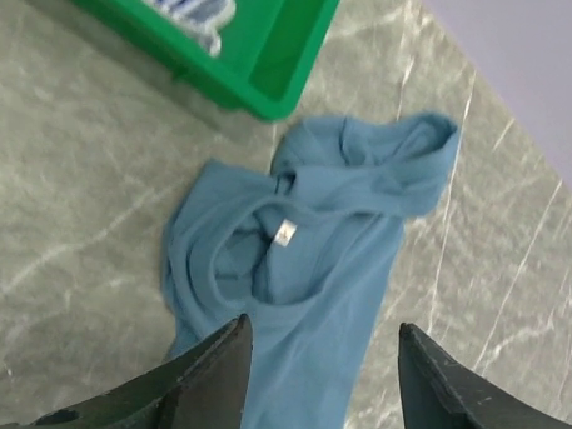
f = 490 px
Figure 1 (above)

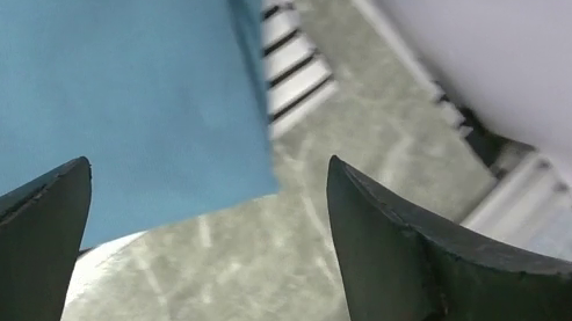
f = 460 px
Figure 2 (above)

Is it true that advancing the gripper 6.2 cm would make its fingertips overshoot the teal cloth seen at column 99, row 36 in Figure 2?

nope

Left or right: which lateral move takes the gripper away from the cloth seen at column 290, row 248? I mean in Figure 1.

right

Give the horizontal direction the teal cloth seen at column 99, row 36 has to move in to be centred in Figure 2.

right

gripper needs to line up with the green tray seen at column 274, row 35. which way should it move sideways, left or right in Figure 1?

left

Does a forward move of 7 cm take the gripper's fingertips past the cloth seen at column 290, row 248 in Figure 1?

nope

